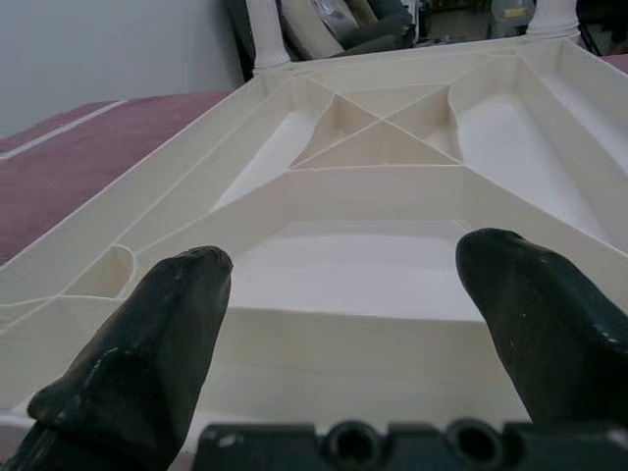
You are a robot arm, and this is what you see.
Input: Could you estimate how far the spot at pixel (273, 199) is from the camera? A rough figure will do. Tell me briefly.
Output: It's about 8 in away.
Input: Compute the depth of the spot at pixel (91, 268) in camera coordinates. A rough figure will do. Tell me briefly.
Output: Somewhere near 7 in.
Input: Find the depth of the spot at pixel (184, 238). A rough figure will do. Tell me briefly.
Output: Roughly 7 in.
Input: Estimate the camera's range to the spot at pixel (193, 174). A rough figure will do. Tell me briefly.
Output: Roughly 9 in.
